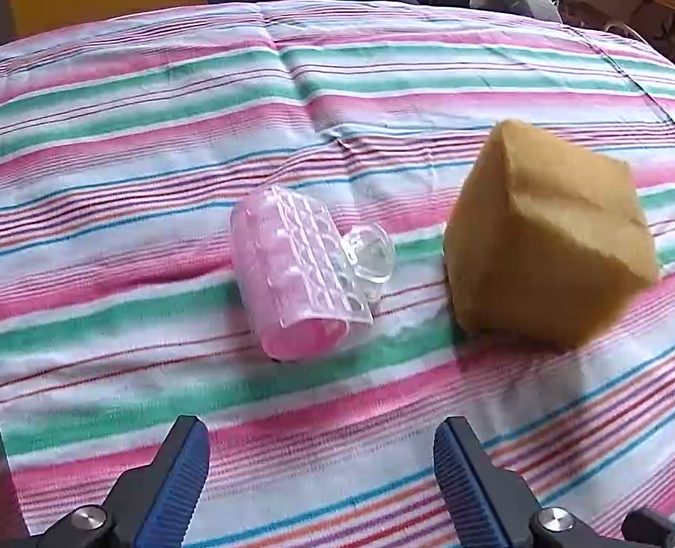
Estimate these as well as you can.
**Question:** How far into the scene is the surface at (198,208), counting from the camera in mm?
**Answer:** 216

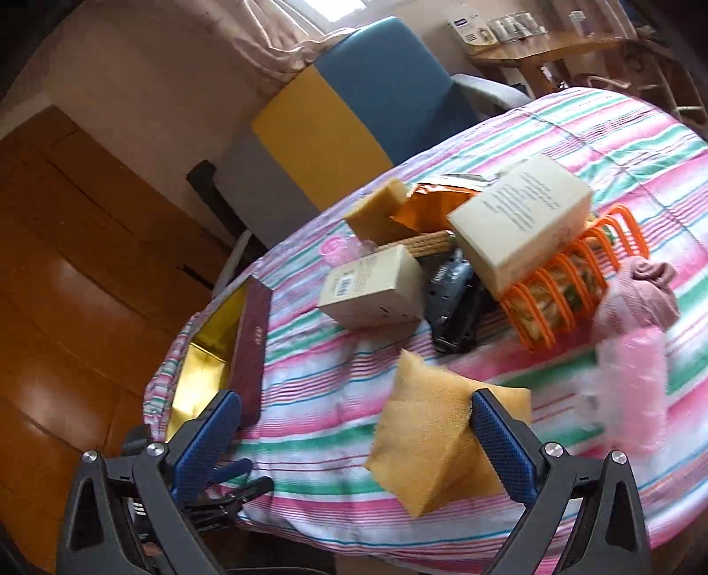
**Question:** How far into the scene is the surface at (227,169), counting from the camera in mm?
**Answer:** 1033

